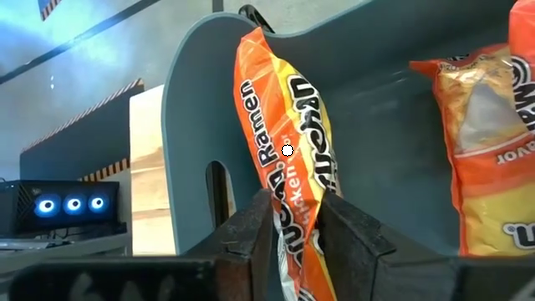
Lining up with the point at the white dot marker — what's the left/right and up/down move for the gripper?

Left: 0.1 in and up: 0.8 in.

